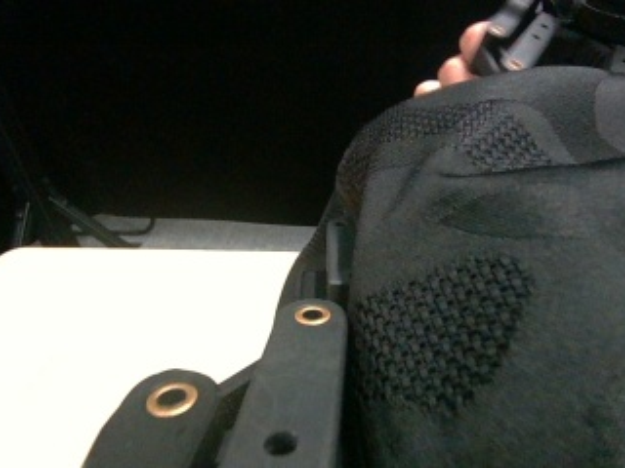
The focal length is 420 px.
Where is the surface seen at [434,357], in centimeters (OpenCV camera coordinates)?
(1.8, 1.9, 6.3)

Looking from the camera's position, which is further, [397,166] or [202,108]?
[202,108]

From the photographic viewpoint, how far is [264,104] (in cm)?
109.3

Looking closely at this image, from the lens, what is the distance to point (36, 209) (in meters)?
1.358

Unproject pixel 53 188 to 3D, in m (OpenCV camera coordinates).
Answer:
(-0.824, -0.147, 1.364)

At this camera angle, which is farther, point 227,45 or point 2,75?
point 2,75

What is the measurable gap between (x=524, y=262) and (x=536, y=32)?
6.64 inches

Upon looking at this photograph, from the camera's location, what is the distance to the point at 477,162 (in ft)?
0.247

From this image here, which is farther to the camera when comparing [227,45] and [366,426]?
[227,45]

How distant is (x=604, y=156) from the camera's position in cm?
7.4

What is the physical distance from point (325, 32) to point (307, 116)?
206 millimetres

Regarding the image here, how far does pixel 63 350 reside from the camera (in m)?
0.437

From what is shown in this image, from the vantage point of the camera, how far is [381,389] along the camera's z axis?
0.066 m

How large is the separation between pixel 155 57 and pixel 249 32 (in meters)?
0.261

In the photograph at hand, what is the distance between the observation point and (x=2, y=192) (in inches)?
52.55

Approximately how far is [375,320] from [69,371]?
43.6cm

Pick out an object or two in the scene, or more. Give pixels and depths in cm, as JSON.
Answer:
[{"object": "fabric", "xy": [538, 293], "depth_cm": 6.1}]

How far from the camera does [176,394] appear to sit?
0.063m
